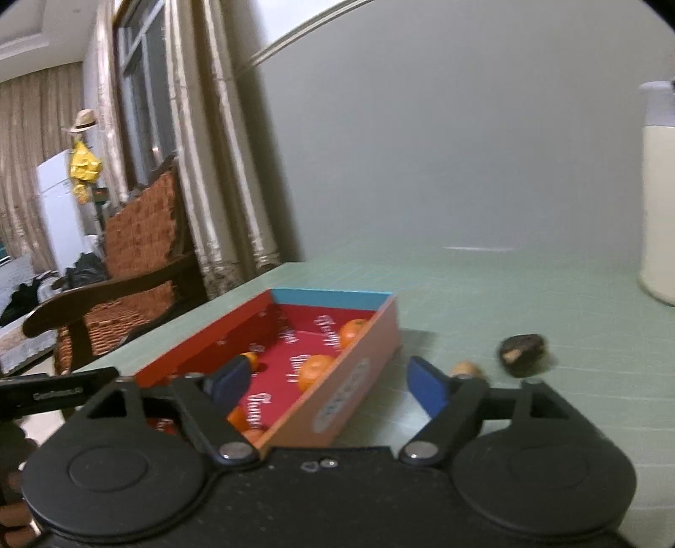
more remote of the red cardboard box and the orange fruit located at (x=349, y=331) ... The red cardboard box.
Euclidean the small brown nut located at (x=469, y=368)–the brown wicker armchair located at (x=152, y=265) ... 110.0 centimeters.
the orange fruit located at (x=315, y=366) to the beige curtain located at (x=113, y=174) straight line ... 211.1 centimeters.
